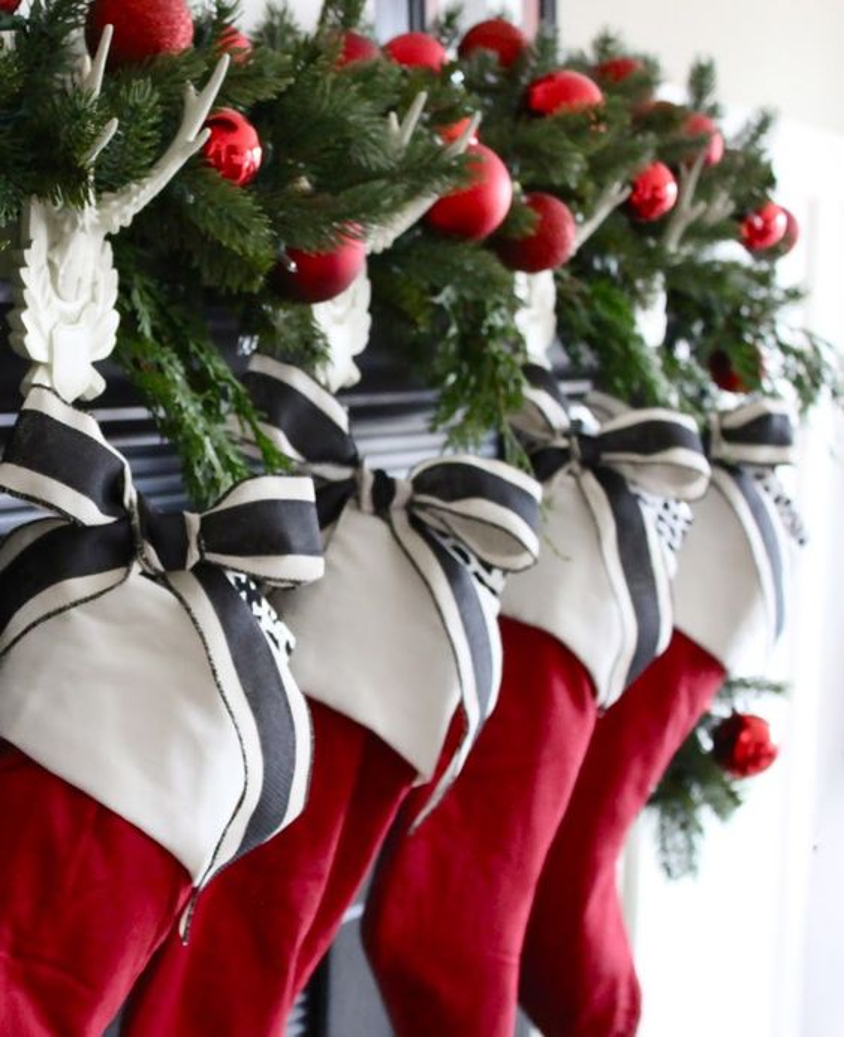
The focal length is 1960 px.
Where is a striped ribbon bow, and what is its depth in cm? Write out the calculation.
Pixel: (419, 521)
Edge pixels: (258, 355), (500, 678)
Apparent size = sqrt((500 - 258)^2 + (678 - 355)^2) = 404 px
Real size: about 30.1 cm
Depth = focal length * real size / apparent size = 1960 * 30.1 / 404 = 146.0 cm
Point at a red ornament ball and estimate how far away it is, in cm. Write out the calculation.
Pixel: (476, 199)
Edge pixels: (452, 234), (500, 159)
Apparent size = sqrt((500 - 452)^2 + (234 - 159)^2) = 89 px
Real size: about 6.6 cm
Depth = focal length * real size / apparent size = 1960 * 6.6 / 89 = 145.3 cm
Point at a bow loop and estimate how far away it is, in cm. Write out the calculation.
Pixel: (481, 508)
Edge pixels: (415, 469), (537, 542)
Apparent size = sqrt((537 - 415)^2 + (542 - 469)^2) = 142 px
Real size: about 10.5 cm
Depth = focal length * real size / apparent size = 1960 * 10.5 / 142 = 144.9 cm
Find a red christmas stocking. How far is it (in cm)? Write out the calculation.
Pixel: (527, 732)
Edge pixels: (419, 1033), (639, 413)
Apparent size = sqrt((639 - 419)^2 + (1033 - 413)^2) = 658 px
Real size: about 54.9 cm
Depth = focal length * real size / apparent size = 1960 * 54.9 / 658 = 163.5 cm
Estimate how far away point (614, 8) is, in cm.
219.5
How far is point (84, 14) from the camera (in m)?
1.27
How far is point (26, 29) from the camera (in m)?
1.27
